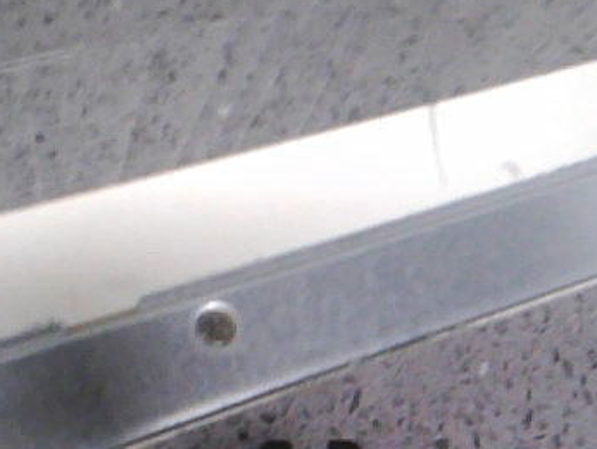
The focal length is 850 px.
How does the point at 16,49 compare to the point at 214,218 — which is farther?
the point at 16,49

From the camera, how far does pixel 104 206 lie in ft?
0.435

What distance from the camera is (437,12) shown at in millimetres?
202

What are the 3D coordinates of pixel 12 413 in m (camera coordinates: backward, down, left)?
(-0.118, 0.026, 0.040)

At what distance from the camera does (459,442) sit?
16.3 cm

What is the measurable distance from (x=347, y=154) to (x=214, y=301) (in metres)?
0.035

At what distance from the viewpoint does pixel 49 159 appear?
0.171 meters

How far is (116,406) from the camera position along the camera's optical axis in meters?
0.121

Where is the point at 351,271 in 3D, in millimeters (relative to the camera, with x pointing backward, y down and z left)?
(-136, 8, -8)

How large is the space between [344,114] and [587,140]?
0.053m

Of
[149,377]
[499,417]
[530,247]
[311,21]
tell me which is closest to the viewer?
[149,377]

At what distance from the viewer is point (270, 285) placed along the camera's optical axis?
0.133 metres

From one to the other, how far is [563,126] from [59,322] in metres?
0.095

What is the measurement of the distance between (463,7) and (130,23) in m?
0.078

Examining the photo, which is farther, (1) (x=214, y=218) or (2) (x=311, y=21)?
(2) (x=311, y=21)

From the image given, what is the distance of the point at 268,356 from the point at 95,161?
0.065m

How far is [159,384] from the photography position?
0.405ft

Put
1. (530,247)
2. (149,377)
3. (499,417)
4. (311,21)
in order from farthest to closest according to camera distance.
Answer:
(311,21) → (499,417) → (530,247) → (149,377)

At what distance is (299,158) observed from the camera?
5.61 inches

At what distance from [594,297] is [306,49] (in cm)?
8.3

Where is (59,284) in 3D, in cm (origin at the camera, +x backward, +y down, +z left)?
(-12.7, 0.9, 3.5)

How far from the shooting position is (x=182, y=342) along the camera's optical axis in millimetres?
127

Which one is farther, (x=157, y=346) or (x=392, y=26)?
(x=392, y=26)
